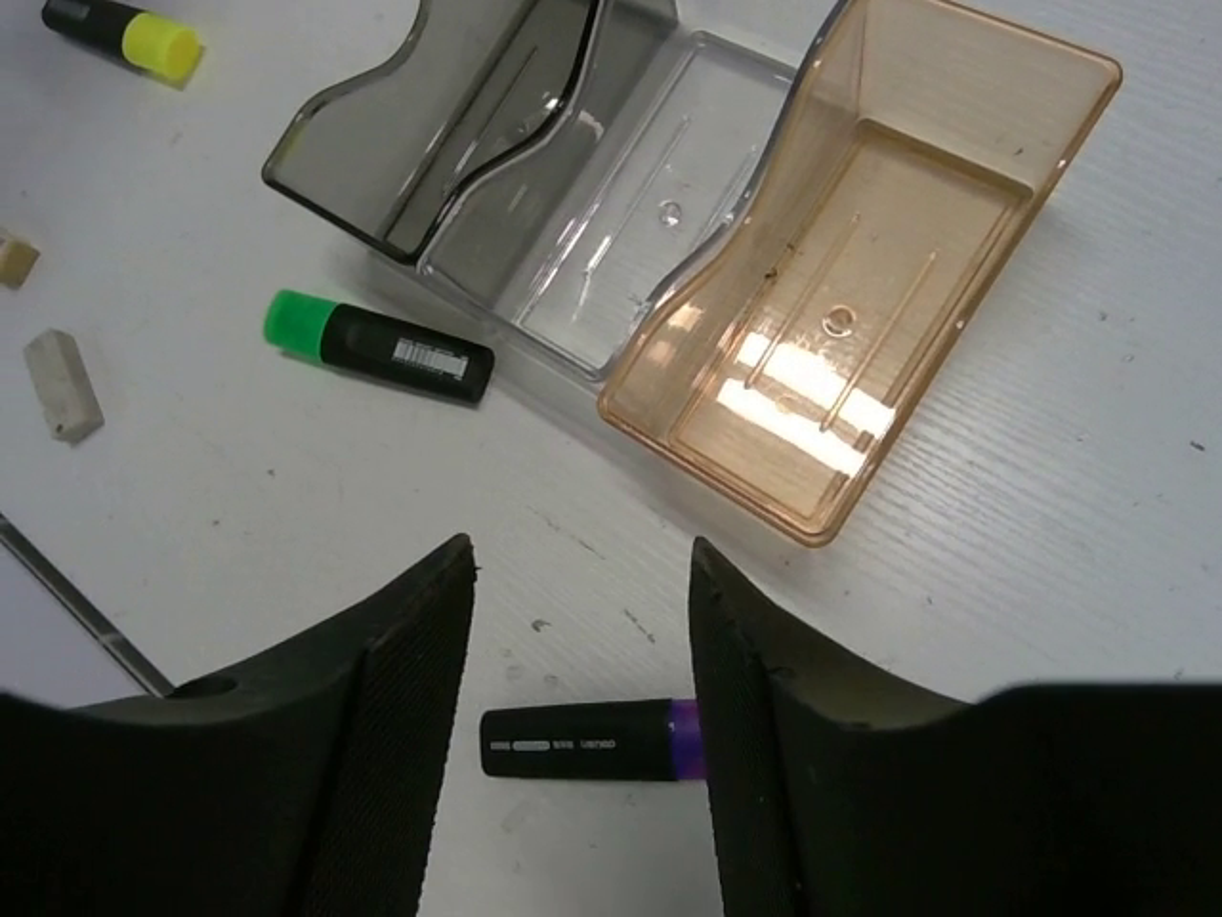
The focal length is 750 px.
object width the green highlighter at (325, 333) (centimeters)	2.5
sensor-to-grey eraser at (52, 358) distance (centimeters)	36.0
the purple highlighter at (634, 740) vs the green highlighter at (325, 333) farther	green highlighter
